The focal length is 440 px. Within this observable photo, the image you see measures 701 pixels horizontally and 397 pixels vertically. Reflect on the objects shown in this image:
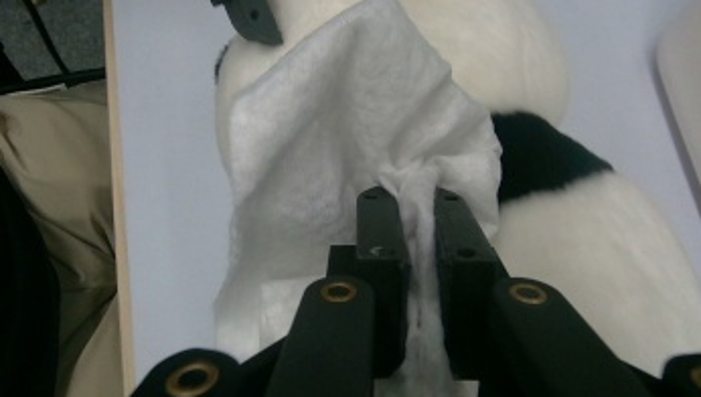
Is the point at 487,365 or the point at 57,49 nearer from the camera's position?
the point at 487,365

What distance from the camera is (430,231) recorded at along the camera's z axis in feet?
0.298

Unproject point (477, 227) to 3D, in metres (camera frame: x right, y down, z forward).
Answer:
(0.025, 0.006, 0.085)

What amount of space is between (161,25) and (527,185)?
0.240 m

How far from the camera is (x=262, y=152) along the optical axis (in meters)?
0.095

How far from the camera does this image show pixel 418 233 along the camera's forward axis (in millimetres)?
91

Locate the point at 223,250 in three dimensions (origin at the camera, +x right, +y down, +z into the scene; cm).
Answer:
(-6.4, 2.6, 22.5)

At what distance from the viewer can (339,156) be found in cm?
10.7

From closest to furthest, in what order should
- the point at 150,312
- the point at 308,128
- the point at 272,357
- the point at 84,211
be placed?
1. the point at 272,357
2. the point at 308,128
3. the point at 150,312
4. the point at 84,211

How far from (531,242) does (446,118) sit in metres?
0.037

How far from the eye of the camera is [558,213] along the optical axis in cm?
10.7

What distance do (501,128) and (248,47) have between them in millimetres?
85

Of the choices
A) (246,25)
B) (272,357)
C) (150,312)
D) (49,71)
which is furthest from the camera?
(49,71)

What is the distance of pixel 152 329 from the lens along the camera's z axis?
0.696 ft

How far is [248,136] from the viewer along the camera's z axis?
94 mm

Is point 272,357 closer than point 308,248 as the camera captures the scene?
Yes

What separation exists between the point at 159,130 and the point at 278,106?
0.574 feet

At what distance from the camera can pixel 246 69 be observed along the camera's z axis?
0.458 feet

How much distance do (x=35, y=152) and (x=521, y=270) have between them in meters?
0.360

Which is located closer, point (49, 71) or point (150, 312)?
point (150, 312)

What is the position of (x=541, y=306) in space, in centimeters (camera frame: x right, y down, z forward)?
(2.9, 1.6, 6.5)

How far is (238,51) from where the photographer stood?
149 millimetres

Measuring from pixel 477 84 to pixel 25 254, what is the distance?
0.322m
